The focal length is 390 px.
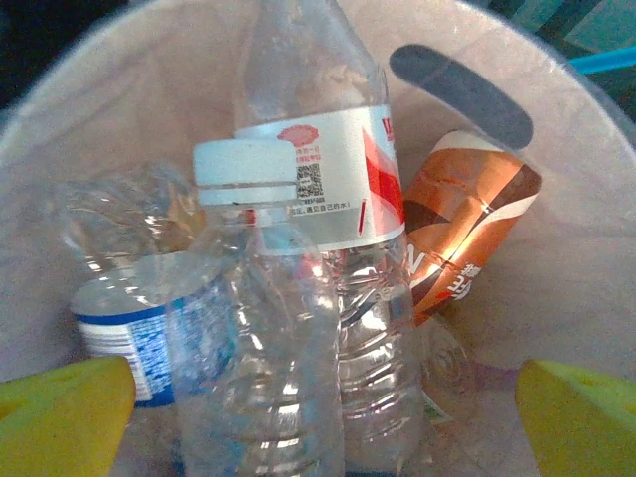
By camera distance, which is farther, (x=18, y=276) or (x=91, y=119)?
(x=91, y=119)

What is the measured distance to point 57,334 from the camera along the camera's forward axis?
0.451 feet

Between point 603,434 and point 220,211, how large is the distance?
0.331ft

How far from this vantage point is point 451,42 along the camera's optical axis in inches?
7.79

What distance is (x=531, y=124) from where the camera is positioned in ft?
0.66

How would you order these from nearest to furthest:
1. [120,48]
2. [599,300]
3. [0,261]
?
[0,261], [120,48], [599,300]

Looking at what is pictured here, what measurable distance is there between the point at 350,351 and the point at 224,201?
8.2cm

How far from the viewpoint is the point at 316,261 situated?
0.14 metres

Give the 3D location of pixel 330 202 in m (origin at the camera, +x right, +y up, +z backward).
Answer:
(0.004, 0.012, -0.135)

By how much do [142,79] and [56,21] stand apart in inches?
6.09

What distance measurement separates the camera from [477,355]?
26.1 centimetres

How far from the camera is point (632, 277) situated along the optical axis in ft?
0.56

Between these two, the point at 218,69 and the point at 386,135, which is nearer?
the point at 386,135

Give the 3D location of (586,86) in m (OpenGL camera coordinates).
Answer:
(0.122, 0.069, -0.174)

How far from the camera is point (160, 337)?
13.4cm

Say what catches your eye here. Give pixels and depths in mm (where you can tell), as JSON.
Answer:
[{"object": "red-labelled bottle", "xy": [332, 164], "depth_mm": 132}, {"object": "brown bottle", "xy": [462, 230], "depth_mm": 193}, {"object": "white-capped bottle", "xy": [258, 328]}]

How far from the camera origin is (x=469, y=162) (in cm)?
19.4

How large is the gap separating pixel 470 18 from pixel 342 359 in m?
0.17
